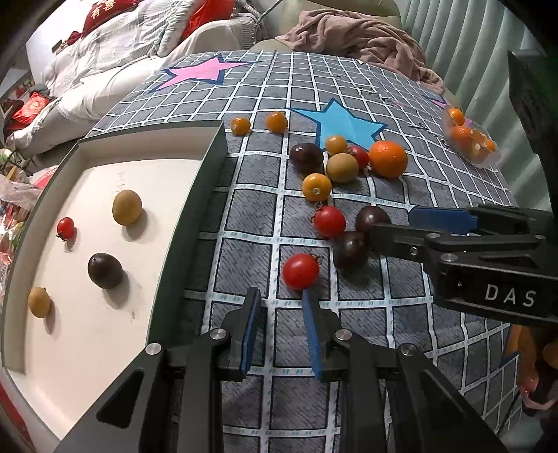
Query: Which is physically smaller: the orange at x=388, y=158, or the red tomato at x=301, y=269?
Result: red tomato
Query: The red tomato at x=301, y=269 is fixed in place; which horizontal direction should the orange at x=388, y=158 be shifted to reach it?
Result: left
Query: As the frame is displayed, does the orange at x=388, y=158 sit down or up from the red tomato at x=301, y=269?
Result: up
